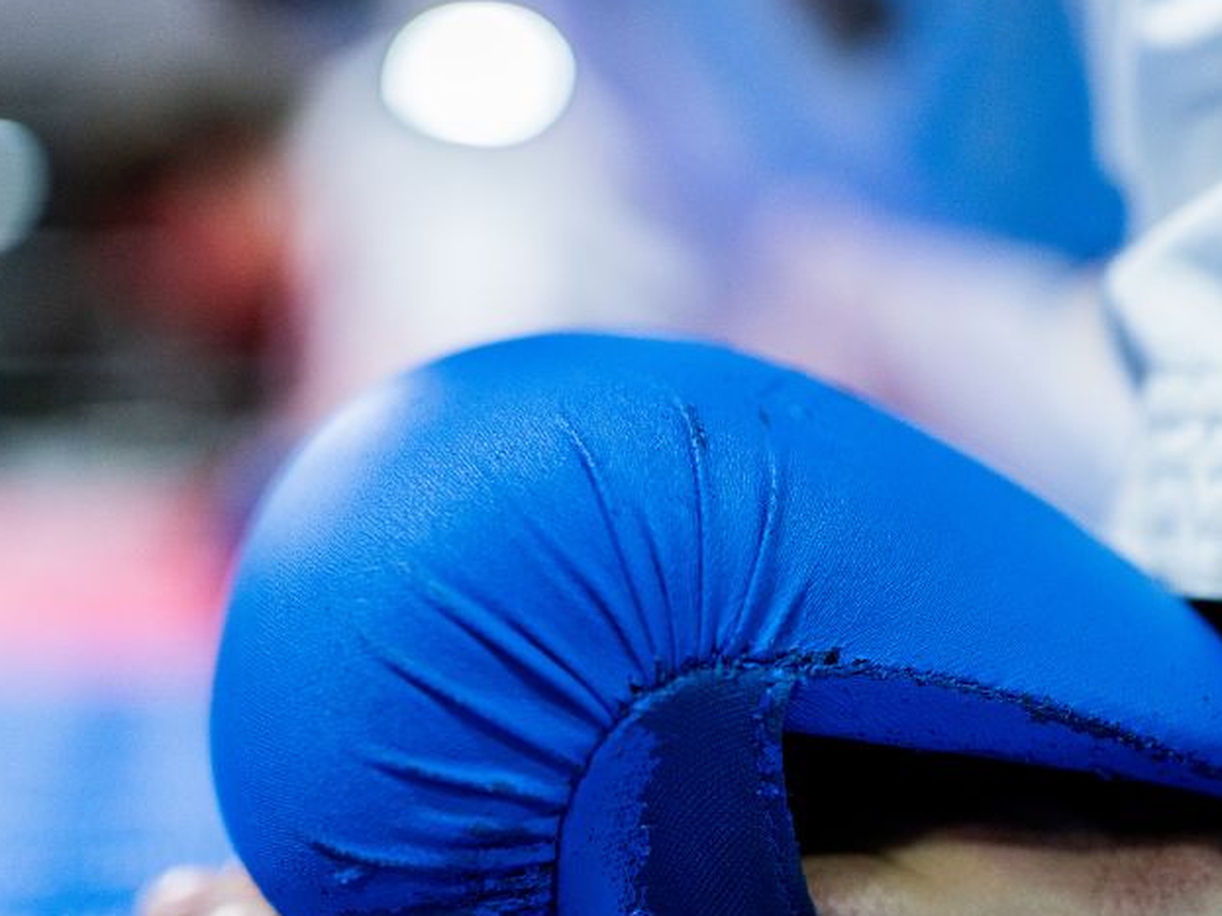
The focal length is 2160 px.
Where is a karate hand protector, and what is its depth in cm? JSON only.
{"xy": [660, 665], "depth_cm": 32.0}
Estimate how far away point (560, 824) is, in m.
0.32
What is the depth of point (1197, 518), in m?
0.38
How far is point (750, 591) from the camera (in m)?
0.32
